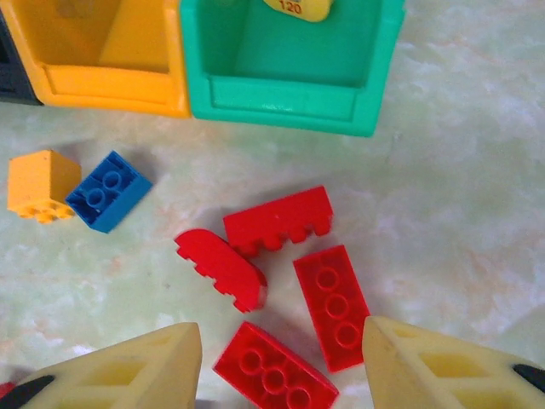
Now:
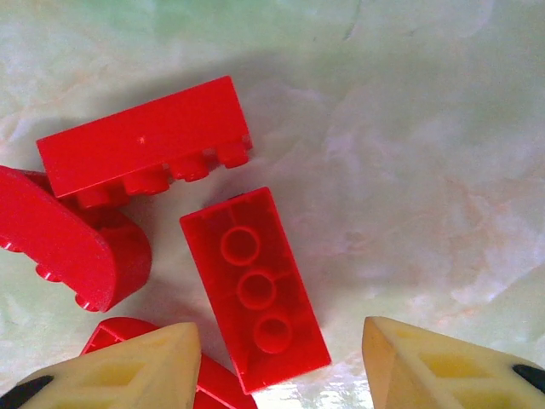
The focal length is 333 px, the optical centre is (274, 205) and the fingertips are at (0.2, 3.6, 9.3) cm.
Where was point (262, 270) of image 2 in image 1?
[340, 294]
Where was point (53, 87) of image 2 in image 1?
[218, 190]
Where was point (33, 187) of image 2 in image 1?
[218, 239]
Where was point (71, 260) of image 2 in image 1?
[234, 280]
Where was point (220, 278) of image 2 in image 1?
[315, 298]
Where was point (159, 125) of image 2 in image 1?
[286, 209]
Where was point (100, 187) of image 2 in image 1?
[252, 241]
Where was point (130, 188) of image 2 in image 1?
[266, 244]
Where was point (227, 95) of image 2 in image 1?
[321, 194]
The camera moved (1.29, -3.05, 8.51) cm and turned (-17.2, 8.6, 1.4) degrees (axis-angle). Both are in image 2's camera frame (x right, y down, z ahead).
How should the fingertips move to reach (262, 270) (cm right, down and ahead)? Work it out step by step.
Match in image 1: (340, 294)
Lens distortion: small
With the camera's turn undone = (340, 294) rotated by (17.2, -8.6, -1.4) degrees = (288, 190)
Parallax in y = 190 - 270 = -80 px
Pixels from centre = 190 - 205 = -15 px
Depth = (focal length * move down - pixels from centre * move ahead) / parallax = (333 * (-3.05) - (-15) * 8.51) / (-80) = (-1015.65 - (-127.65)) / (-80) = -888 / (-80) = 11.1 cm
Right of the camera = (x - centre x) * depth / focal length = (262 - 274) * 11.1 / 333 = -0.4 cm
Down from the camera = (y - centre y) * depth / focal length = (270 - 205) * 11.1 / 333 = 2.2 cm
From the fingertips = (right, down, depth) - fingertips = (-0.4, 2.2, 11.1) - (0.2, 3.6, 9.3) = (-0.6, -1.4, 1.8) cm
Between the fingers? no
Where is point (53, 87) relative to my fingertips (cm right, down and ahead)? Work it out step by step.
Match in image 1: (218, 190)
Lens distortion: small
With the camera's turn undone = (218, 190) rotated by (17.2, -8.6, -1.4) degrees = (157, 85)
Parallax in x = 157 - 53 = 104 px
Pixels from centre = 157 - 274 = -117 px
Depth = (focal length * move right - pixels from centre * move ahead) / parallax = (333 * 1.29 - (-117) * 8.51) / 104 = (429.57 - (-995.67)) / 104 = 1425.24 / 104 = 13.7 cm
Right of the camera: about -9.2 cm
Down from the camera: about -5.0 cm
From the fingertips = (right, down, depth) - fingertips = (-9.2, -5.0, 13.7) - (0.2, 3.6, 9.3) = (-9.4, -8.6, 4.4) cm
Between the fingers? no
